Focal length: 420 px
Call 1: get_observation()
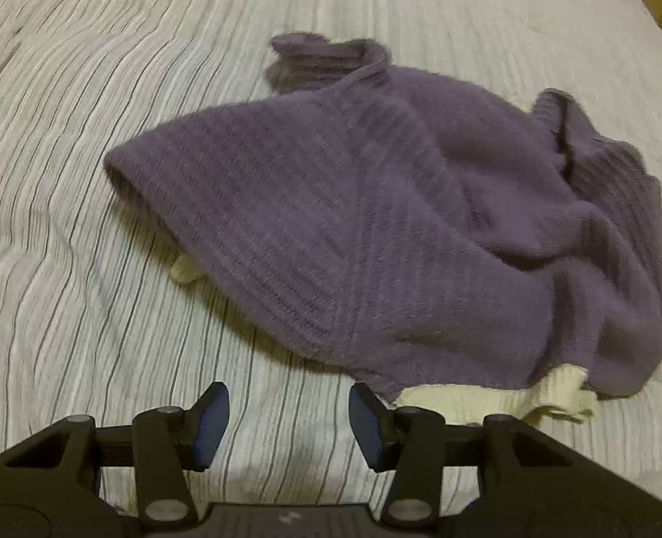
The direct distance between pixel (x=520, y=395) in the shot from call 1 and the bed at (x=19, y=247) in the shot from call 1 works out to fifteen inches.
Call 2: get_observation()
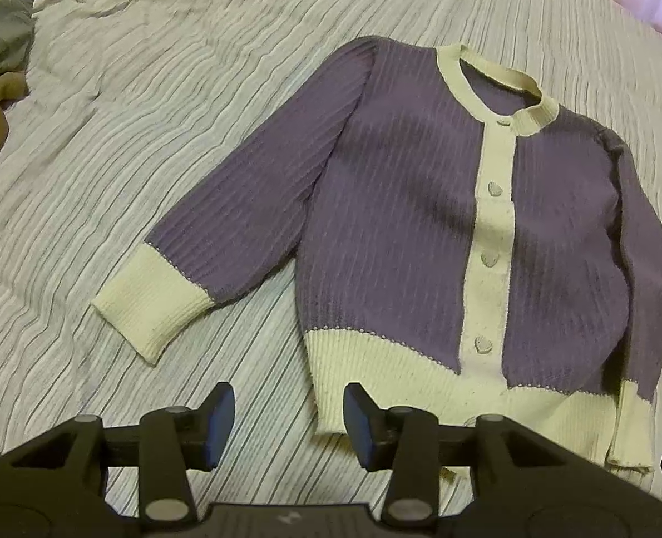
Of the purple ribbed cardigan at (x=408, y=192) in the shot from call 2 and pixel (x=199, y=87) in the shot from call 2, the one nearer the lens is the purple ribbed cardigan at (x=408, y=192) in the shot from call 2.
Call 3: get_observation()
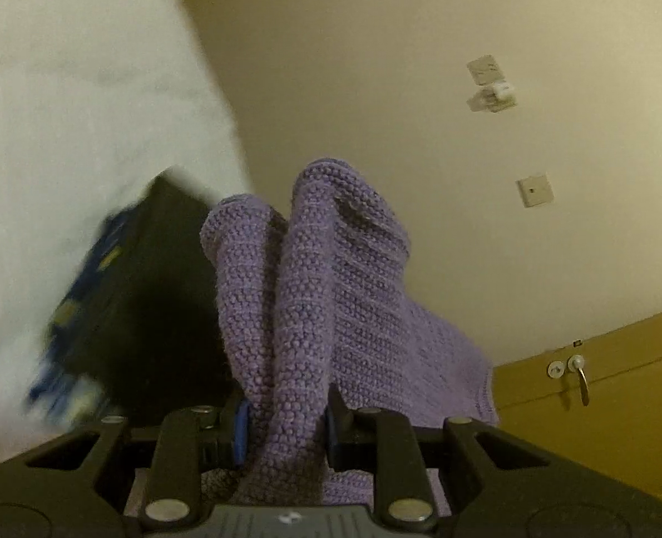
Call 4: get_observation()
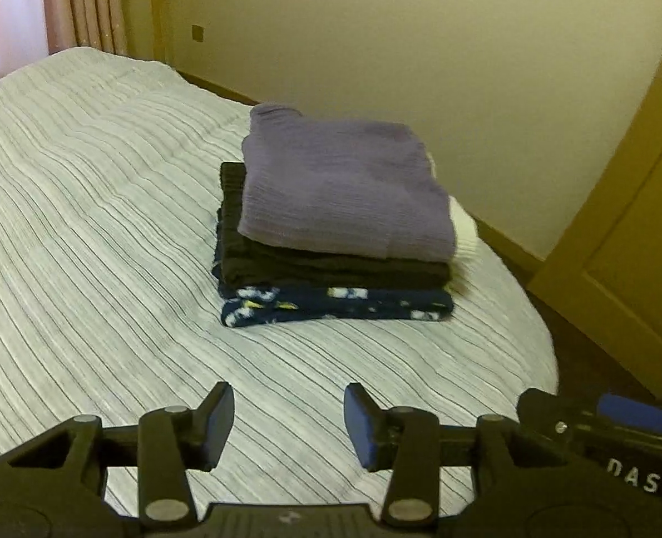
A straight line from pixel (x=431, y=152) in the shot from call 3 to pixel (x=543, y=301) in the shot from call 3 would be twenty-two inches long.
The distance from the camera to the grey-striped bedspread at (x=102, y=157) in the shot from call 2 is sixteen inches.
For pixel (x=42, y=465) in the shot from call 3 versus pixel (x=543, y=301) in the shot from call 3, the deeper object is pixel (x=543, y=301) in the shot from call 3.
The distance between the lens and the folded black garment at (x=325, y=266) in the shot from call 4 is twenty inches.
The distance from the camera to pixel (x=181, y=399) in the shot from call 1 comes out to nine inches.
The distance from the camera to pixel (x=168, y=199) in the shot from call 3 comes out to thirteen inches.
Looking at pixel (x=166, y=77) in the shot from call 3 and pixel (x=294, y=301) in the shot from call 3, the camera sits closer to pixel (x=294, y=301) in the shot from call 3.
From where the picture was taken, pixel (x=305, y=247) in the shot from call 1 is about nine inches away.
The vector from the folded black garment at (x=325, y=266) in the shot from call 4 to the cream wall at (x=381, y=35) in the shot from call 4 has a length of forty-four inches.
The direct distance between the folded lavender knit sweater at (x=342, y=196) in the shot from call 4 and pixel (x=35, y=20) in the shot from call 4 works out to fifty-nine inches.
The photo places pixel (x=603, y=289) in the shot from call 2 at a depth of fourteen inches.
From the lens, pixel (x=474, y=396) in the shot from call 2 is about twelve inches away.
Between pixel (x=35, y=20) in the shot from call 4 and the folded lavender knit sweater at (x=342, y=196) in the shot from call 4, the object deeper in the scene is pixel (x=35, y=20) in the shot from call 4.
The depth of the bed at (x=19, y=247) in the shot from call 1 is ten inches.
